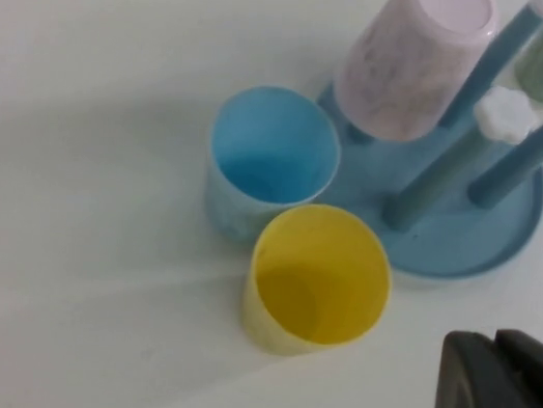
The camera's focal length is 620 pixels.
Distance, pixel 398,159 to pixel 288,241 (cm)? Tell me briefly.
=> The vector from pixel 398,159 to pixel 288,241 has a length of 15.5 cm.
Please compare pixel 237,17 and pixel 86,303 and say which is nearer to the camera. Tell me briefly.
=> Of pixel 237,17 and pixel 86,303, the camera is closer to pixel 86,303.
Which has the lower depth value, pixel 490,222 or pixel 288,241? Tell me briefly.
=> Of pixel 490,222 and pixel 288,241, the lower depth value goes to pixel 288,241.
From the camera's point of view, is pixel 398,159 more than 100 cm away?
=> No.
